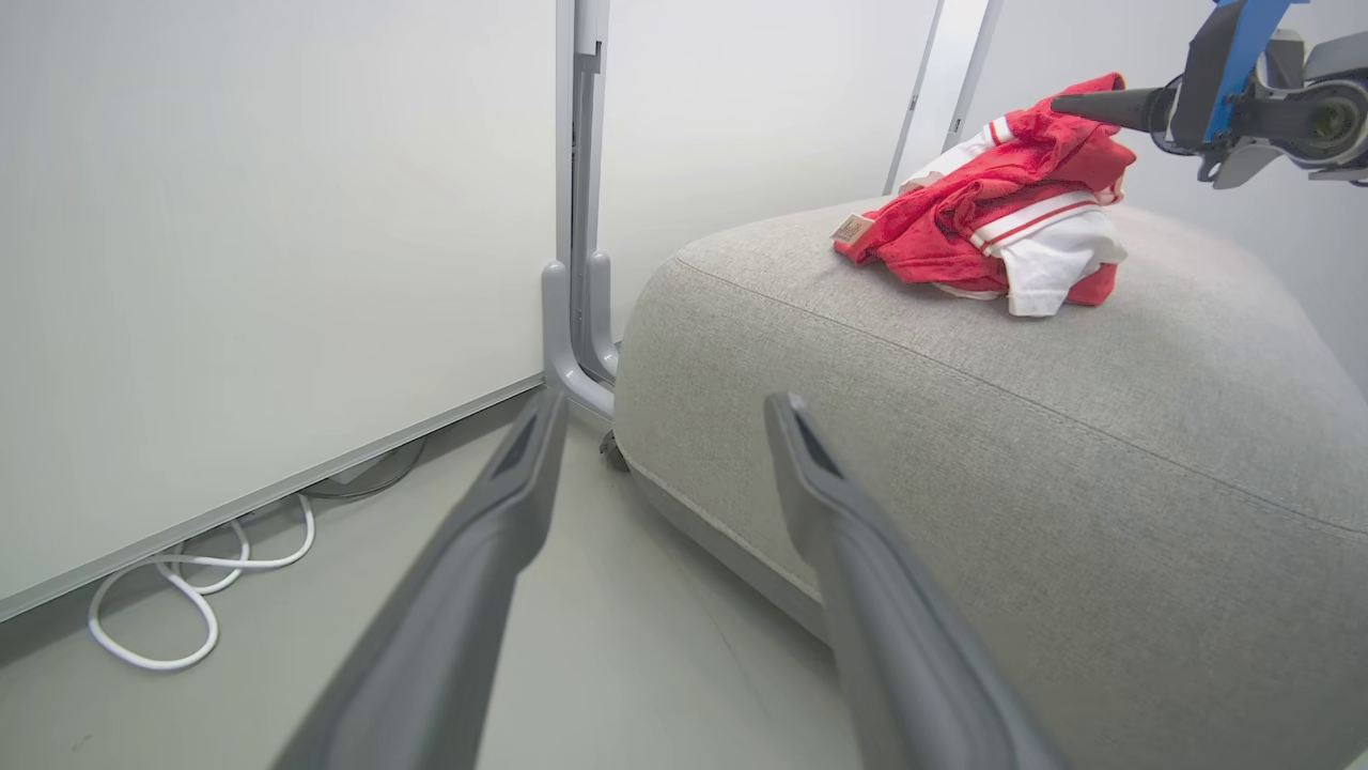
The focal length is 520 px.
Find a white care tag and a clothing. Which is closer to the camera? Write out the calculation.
White care tag: at (857, 222), depth ≈ 42.0 cm
Clothing: at (995, 228), depth ≈ 34.1 cm
Depths: 34.1 < 42.0
Closer to the camera: clothing
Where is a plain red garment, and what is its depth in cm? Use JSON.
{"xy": [1061, 156], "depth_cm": 33.4}
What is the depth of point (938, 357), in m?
0.334
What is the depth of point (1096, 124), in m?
0.335
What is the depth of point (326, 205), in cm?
46.0
